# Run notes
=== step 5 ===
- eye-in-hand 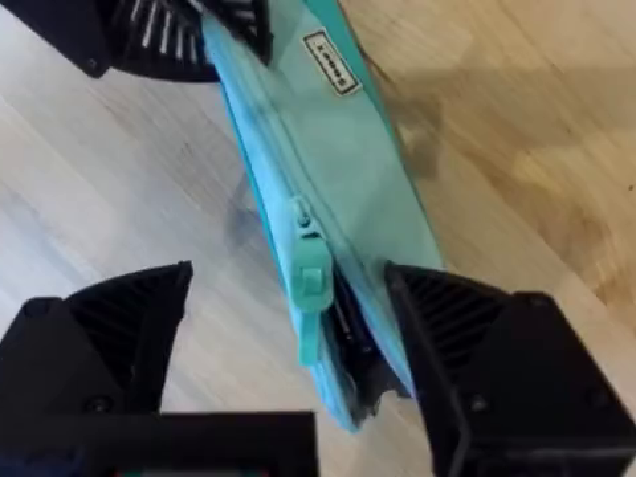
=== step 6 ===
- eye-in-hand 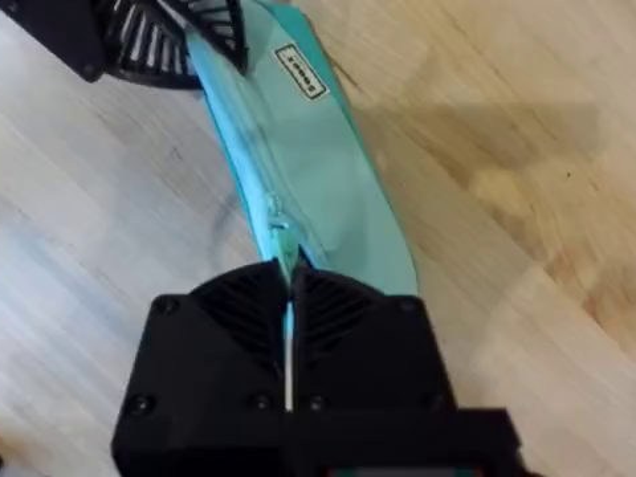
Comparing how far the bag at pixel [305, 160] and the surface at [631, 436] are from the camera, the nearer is the bag at pixel [305, 160].
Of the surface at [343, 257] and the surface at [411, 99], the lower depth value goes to the surface at [343, 257].
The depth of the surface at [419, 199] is 0.320 m.
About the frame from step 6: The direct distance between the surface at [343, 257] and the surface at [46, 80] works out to 0.245 m.
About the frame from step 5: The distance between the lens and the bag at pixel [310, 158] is 0.205 m.
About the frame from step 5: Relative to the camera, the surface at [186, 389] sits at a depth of 0.347 m.
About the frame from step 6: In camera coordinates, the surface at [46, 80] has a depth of 0.316 m.
